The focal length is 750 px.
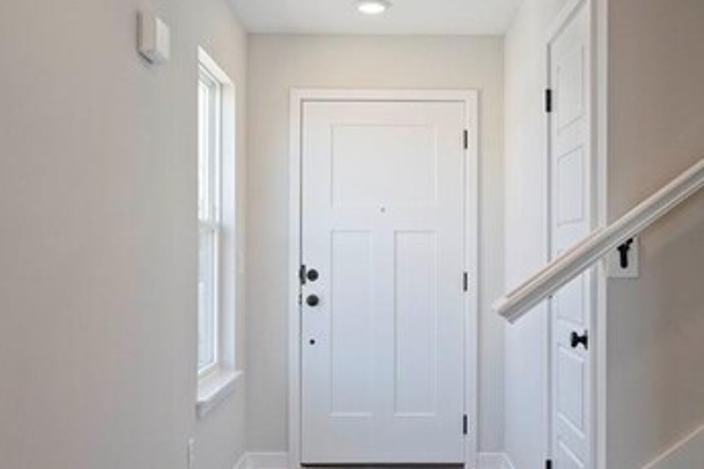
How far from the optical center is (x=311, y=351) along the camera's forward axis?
403cm

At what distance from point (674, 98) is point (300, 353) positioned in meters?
2.50

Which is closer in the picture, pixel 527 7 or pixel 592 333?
pixel 592 333

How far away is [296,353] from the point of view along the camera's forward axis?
13.2 feet

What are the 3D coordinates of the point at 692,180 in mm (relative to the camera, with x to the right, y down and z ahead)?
(911, -144, 1943)

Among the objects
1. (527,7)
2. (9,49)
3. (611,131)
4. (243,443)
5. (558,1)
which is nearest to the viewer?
(9,49)

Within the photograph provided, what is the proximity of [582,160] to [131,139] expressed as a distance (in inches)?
55.1

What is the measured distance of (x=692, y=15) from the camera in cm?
210

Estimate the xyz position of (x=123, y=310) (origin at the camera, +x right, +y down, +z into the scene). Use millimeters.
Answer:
(-648, 219, 2161)

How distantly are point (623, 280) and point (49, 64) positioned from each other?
156 cm

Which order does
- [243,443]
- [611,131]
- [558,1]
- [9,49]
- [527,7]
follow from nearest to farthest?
[9,49], [611,131], [558,1], [527,7], [243,443]

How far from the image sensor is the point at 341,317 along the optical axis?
13.2ft

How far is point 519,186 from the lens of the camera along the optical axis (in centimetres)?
356

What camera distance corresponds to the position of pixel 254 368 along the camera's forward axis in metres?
4.03

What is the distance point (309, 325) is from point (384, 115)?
1.21 meters

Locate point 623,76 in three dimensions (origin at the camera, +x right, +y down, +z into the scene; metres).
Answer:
(0.78, -0.45, 2.10)

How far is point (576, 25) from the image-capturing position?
247 centimetres

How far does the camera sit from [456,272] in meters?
4.00

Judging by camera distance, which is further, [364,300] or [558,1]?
[364,300]

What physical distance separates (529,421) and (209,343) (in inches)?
61.2

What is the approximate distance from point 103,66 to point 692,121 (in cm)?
164

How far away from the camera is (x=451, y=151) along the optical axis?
13.2 feet

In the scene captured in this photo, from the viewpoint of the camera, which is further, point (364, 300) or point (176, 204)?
point (364, 300)
